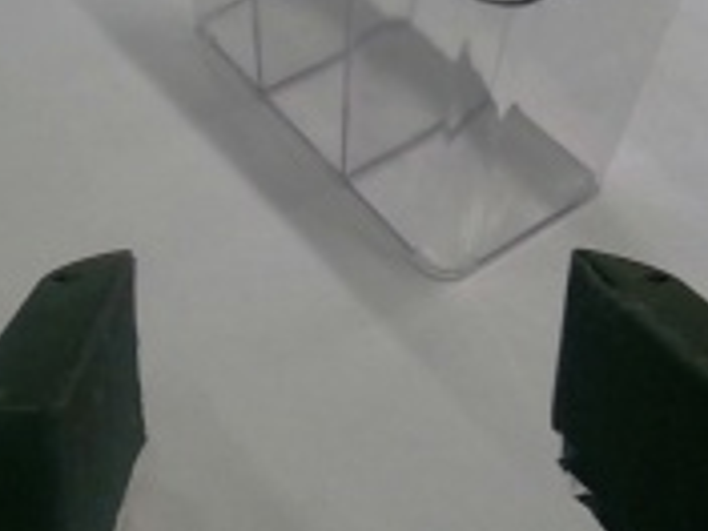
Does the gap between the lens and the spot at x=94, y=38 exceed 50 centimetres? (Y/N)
N.
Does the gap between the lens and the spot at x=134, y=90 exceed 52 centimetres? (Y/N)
N.
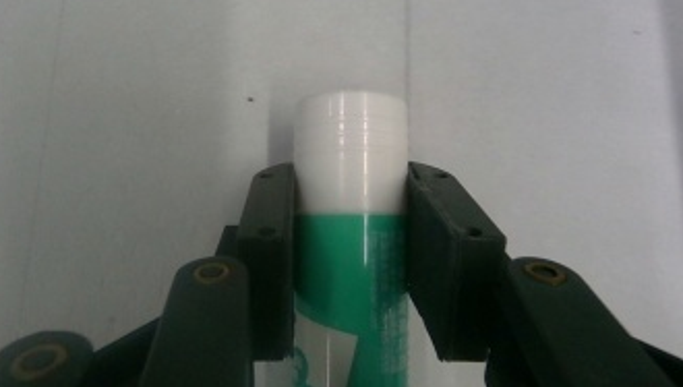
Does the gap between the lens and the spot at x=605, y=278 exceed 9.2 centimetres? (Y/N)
Y.
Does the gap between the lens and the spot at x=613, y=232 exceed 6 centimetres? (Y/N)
Y.
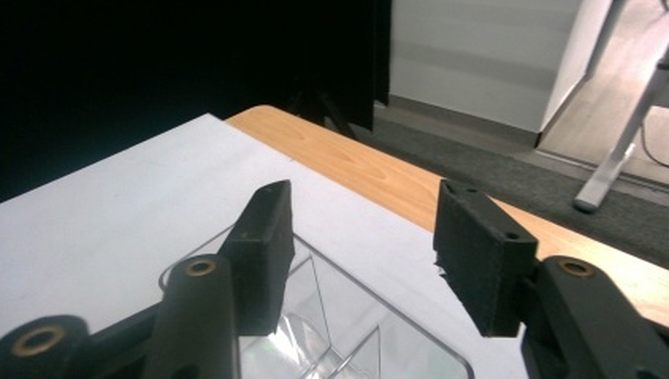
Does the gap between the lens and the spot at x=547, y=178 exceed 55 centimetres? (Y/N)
Y.
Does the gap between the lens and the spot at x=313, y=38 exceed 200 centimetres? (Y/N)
N.
